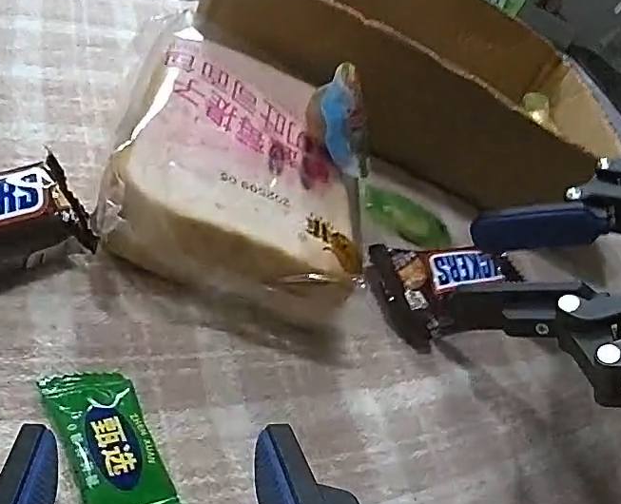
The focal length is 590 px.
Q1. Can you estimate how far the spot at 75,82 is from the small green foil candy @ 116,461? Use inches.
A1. around 6.3 in

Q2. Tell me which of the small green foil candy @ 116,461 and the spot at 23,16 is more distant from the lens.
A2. the spot at 23,16

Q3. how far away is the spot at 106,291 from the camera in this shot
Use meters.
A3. around 0.168 m

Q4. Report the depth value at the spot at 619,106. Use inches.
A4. around 41.2 in

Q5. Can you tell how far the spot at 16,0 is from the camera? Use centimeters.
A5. around 24.0 cm

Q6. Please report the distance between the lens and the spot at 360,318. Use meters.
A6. around 0.214 m

